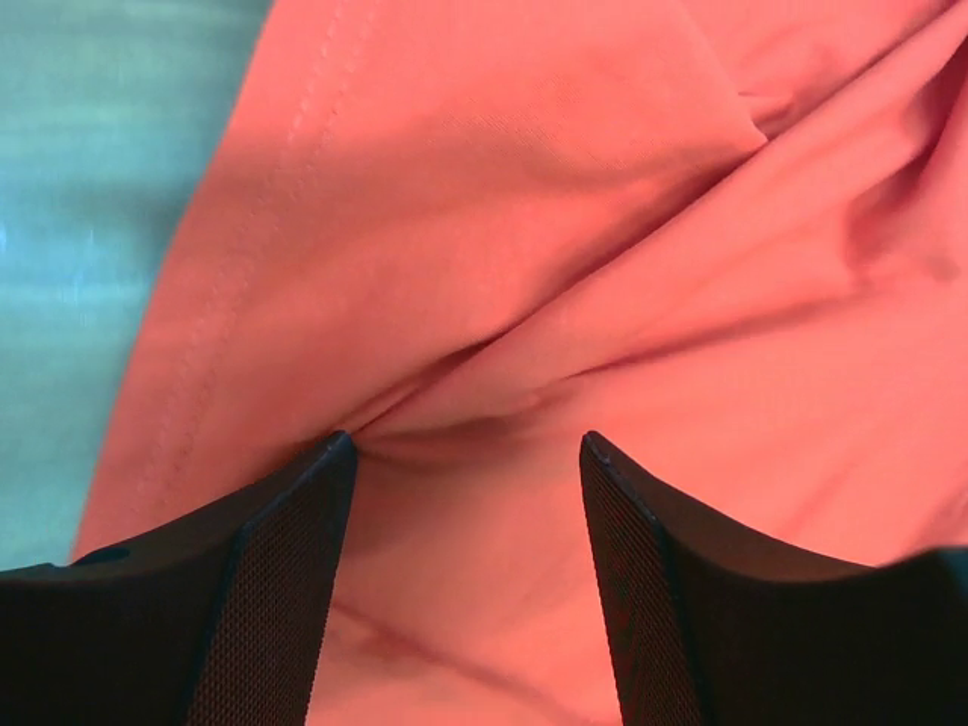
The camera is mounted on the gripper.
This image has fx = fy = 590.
To line the gripper up with the orange cloth located at (489,230), it needs to move 7 mm right.
The forward distance from the fingertips along the gripper's pointing direction to the orange cloth located at (489,230) is 51 mm.
